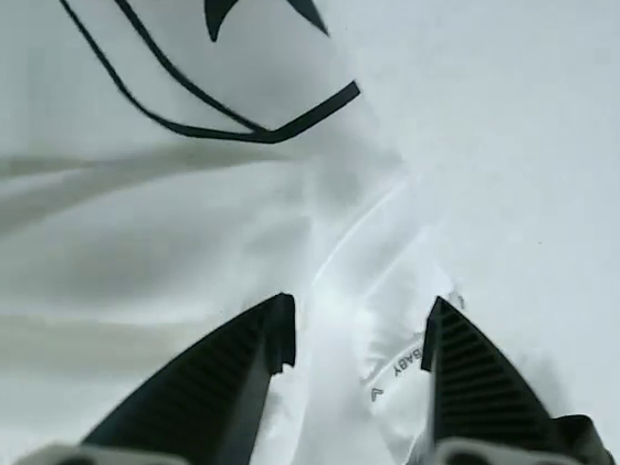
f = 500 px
I'd like to know the distance between the point at (67, 65) and the point at (98, 294). Give it in mm. Leave out the unit.
=> 67
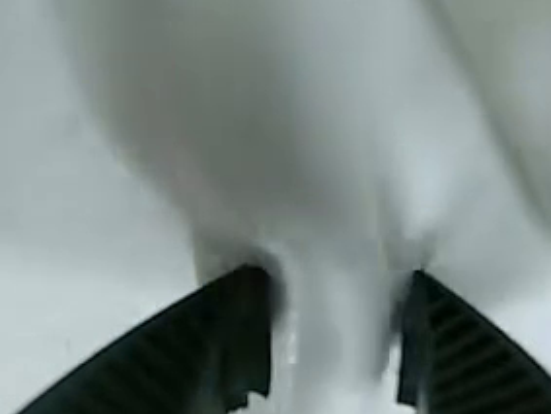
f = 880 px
I'd like to know the distance between the point at (80, 30) and the point at (349, 0). Give it in mm. Leave out the unit.
=> 33
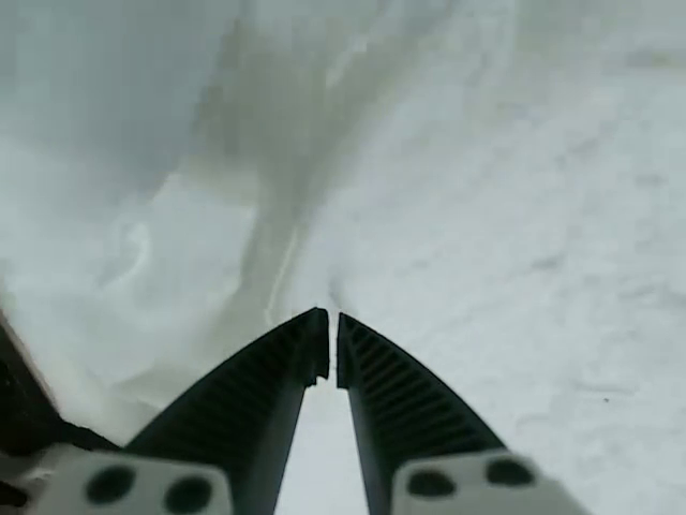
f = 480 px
I'd like to know the distance between the point at (452, 422) and the point at (508, 189). Give it in mm. Leave out the unit.
=> 82
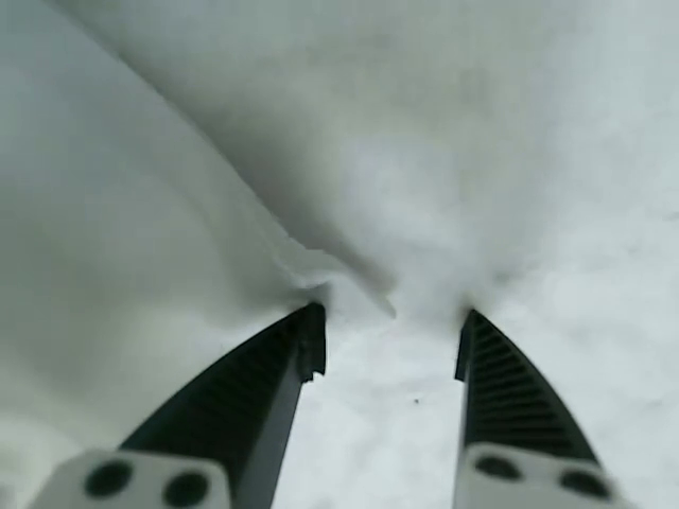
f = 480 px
I'd like to know the distance between the point at (440, 263) and the point at (47, 224). Give it in mm. Leave out the unit.
=> 98
